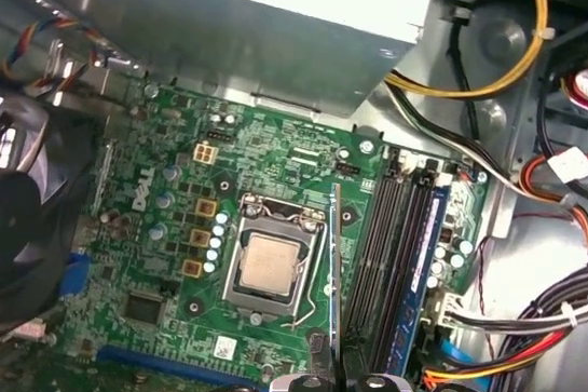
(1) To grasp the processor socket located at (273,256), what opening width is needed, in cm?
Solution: 4.6 cm
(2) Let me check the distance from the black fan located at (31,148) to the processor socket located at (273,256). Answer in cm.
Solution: 13.4 cm
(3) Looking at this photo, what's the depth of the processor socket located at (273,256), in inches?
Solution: 9.9 in
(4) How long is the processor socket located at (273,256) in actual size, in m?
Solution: 0.067 m
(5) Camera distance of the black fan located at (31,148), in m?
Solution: 0.173 m
